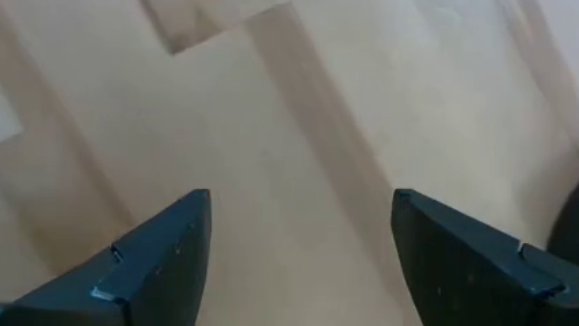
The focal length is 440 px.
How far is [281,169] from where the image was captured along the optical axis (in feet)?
0.45

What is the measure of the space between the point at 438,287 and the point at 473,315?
0.01 m

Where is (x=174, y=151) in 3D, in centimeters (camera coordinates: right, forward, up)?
(-3.3, 12.5, 0.3)

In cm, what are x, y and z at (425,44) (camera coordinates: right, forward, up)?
(4.9, 15.9, 4.3)

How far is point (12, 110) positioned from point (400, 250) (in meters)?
0.10

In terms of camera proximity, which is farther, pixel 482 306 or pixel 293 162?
pixel 293 162

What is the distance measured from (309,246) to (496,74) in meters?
0.10

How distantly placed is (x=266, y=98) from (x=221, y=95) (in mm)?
14

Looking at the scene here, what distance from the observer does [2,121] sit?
10.9cm

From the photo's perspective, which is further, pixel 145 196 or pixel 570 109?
pixel 570 109

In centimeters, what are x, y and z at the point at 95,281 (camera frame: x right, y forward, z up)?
(-2.8, 6.3, -1.7)

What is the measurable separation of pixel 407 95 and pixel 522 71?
0.06 meters

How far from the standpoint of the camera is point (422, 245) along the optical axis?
0.302 ft

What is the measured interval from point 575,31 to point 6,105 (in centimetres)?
21.5

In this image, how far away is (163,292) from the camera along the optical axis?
7.1 cm

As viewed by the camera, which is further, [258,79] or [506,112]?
[506,112]

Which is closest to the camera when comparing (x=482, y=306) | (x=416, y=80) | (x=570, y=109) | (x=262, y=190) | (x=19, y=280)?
(x=482, y=306)

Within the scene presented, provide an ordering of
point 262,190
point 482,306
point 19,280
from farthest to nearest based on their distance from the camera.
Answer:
point 262,190
point 19,280
point 482,306

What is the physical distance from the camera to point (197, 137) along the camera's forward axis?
0.13 m

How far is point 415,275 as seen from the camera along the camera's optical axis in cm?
9.7

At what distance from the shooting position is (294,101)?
0.14 m

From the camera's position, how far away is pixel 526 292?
0.06 m

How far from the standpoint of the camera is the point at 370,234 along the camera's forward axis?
148 millimetres
